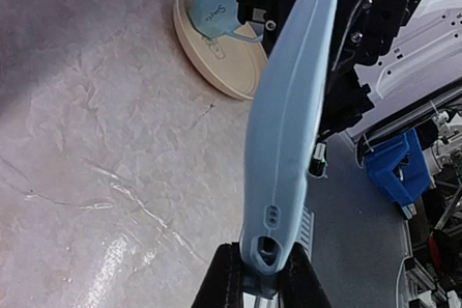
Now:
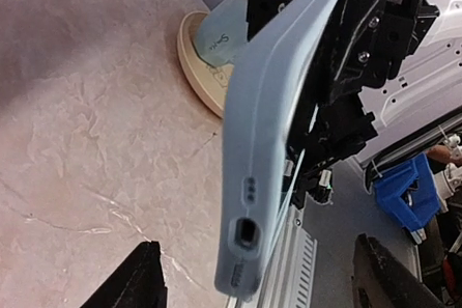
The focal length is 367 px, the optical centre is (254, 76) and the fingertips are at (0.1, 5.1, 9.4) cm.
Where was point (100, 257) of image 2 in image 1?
[104, 233]
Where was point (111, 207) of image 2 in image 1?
[112, 181]
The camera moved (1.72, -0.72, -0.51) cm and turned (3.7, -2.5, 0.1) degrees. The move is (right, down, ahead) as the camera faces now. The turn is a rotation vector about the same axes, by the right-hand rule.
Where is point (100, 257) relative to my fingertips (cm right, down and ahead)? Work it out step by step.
Match in image 1: (104, 233)
Lens distortion: too large to triangulate
Depth by eye ≈ 25.0 cm
Right of the camera ≈ -12.2 cm
Down from the camera ≈ 14.4 cm
Offset = (right, down, depth) - fingertips = (-12.2, 14.4, 25.0) - (0.1, 5.1, 9.4) = (-12.3, 9.3, 15.6) cm
Between the fingers? no
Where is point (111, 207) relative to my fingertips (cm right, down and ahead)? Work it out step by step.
Match in image 1: (112, 181)
Lens distortion: too large to triangulate
Depth by eye ≈ 28.6 cm
Right of the camera ≈ -12.3 cm
Down from the camera ≈ 11.3 cm
Offset = (right, down, depth) - fingertips = (-12.3, 11.3, 28.6) - (0.1, 5.1, 9.4) = (-12.4, 6.2, 19.2) cm
Between the fingers? no
